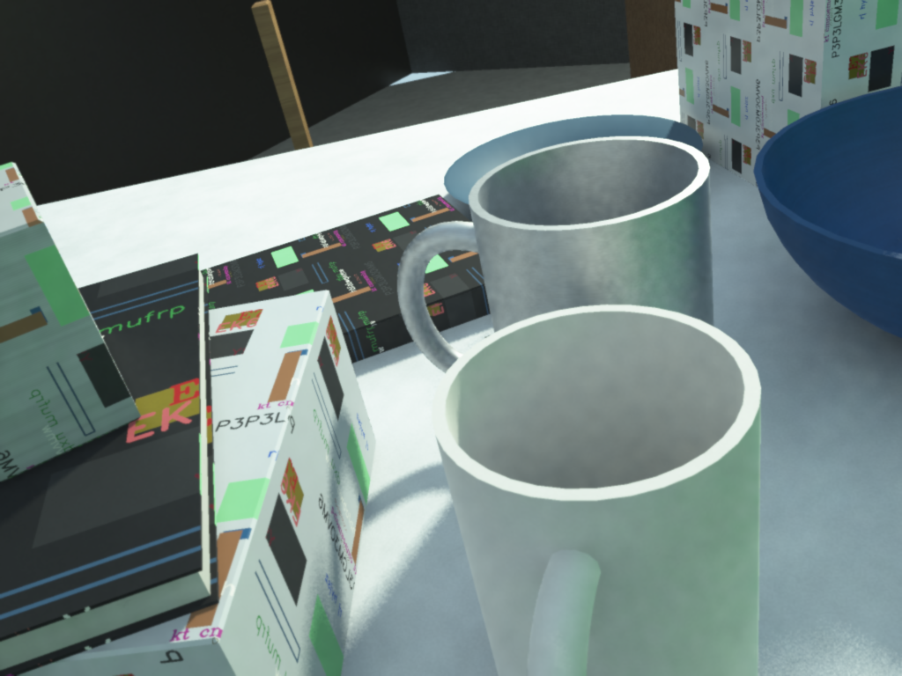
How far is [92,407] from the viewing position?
20.2 centimetres

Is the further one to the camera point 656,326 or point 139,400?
point 139,400

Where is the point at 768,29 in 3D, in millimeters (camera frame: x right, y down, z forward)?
(161, -156, 397)

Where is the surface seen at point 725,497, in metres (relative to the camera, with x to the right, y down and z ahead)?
(0.052, 0.030, 0.148)

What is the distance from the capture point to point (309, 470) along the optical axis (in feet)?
0.749

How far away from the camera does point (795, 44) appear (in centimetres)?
37.8

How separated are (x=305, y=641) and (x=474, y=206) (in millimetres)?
136

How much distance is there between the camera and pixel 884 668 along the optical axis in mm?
198

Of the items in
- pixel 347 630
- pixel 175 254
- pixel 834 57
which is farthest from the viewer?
pixel 175 254

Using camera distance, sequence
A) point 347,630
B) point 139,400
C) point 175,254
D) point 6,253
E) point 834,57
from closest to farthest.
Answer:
1. point 6,253
2. point 139,400
3. point 347,630
4. point 834,57
5. point 175,254

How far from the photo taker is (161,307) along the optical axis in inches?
10.61

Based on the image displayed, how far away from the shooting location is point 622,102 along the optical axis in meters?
0.640

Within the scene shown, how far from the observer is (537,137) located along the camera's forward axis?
0.562 m

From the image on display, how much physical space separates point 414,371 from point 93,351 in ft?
0.580

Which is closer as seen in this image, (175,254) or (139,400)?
(139,400)

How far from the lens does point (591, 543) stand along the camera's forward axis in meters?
0.145

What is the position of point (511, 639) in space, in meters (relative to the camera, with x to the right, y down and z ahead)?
(0.014, 0.068, 0.176)

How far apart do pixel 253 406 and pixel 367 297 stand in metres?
0.174

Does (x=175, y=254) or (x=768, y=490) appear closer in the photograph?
(x=768, y=490)

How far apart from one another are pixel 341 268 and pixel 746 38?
25.0 centimetres

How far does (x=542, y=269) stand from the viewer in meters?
0.231

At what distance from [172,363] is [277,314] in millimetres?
48

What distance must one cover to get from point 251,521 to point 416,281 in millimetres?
125
